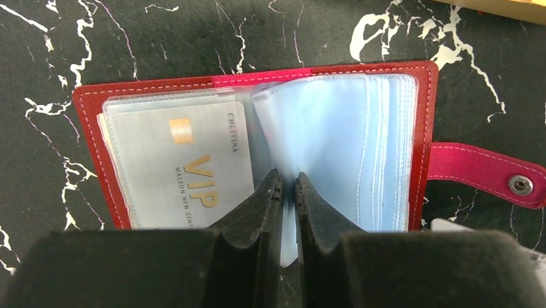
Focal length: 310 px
Prompt: Would the pale VIP credit card located at (186,160) sit on the right once the photo is rotated through 180 degrees?
(A) no (B) yes
Response: B

Prompt: Suppose a robot drags the pale VIP credit card located at (186,160) a little to the left. Relative to the image, is that away from the centre or toward the centre?
(A) away from the centre (B) toward the centre
Response: A

